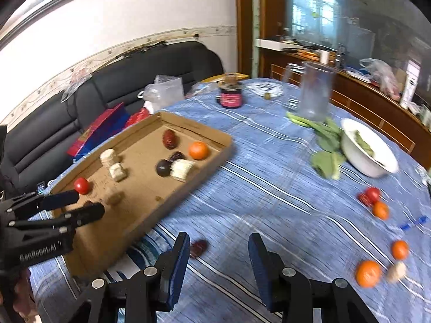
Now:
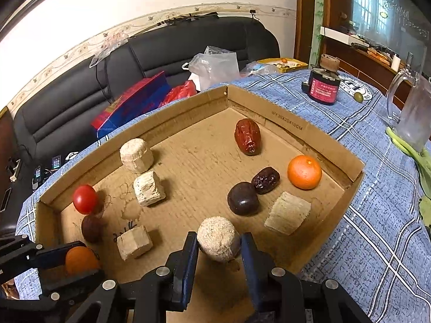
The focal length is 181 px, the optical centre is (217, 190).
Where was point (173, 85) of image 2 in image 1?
[131, 113]
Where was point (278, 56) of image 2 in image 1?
[222, 72]
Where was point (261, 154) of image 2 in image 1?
[177, 147]
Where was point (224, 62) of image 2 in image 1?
[170, 88]
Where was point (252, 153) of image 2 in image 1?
[171, 147]
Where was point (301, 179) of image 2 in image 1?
[194, 153]
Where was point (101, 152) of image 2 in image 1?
[87, 160]
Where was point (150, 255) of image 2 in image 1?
[119, 203]
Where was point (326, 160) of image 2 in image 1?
[214, 142]
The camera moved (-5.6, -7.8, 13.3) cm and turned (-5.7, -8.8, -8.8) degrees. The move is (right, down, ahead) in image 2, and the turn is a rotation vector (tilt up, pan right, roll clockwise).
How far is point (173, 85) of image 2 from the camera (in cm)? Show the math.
Same point in image 1: (131, 113)
Lens distortion: too large to triangulate
Estimated depth ≈ 82.0 cm
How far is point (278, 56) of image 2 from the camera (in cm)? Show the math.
Same point in image 1: (222, 72)
Lens distortion: too large to triangulate
Estimated depth ≈ 92.8 cm
